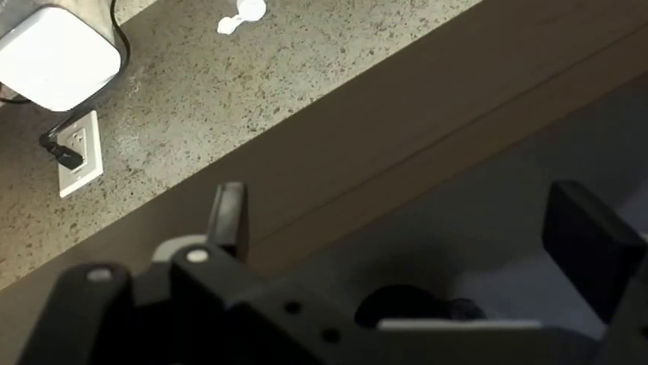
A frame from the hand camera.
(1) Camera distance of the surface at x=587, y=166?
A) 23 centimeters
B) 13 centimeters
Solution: A
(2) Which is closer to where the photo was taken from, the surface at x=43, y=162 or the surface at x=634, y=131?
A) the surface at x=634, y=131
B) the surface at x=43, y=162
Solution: A
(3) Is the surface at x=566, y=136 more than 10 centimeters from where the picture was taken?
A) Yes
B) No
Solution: A
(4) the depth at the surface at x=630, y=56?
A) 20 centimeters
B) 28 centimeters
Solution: A
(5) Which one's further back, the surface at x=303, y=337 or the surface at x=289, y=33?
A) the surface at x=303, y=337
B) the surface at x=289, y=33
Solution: B
